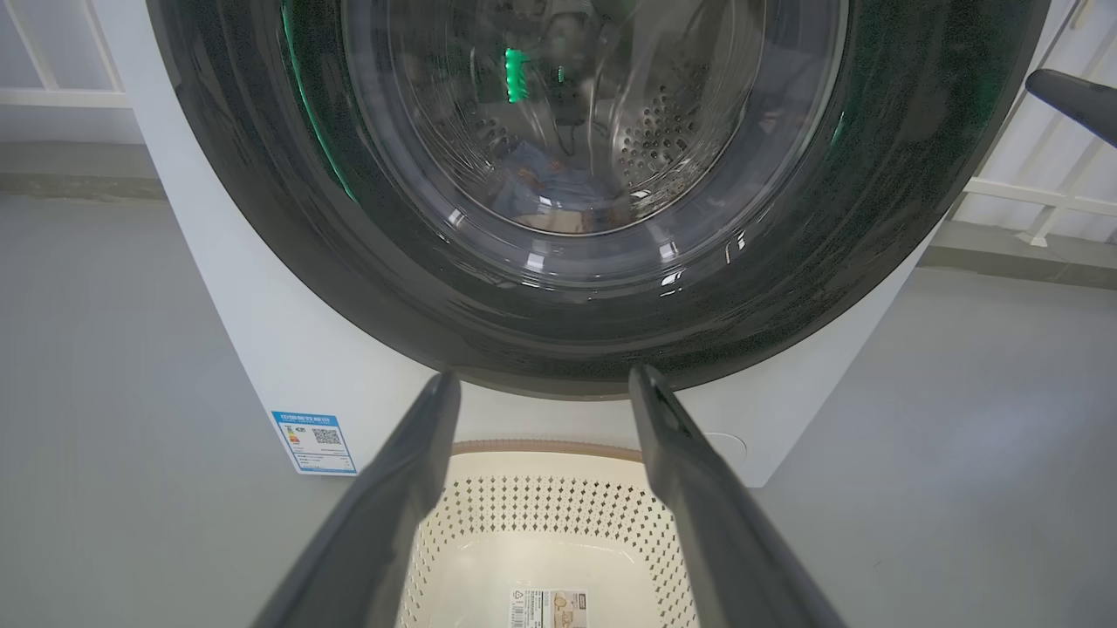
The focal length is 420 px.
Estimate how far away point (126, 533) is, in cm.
43.7
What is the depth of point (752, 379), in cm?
41.4
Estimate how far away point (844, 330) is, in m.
0.377
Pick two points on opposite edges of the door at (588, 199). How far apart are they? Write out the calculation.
Physical size ≈ 45.0 cm
Opposite edges: (232, 199), (955, 199)
Apparent size = 955 - 232 = 723 px
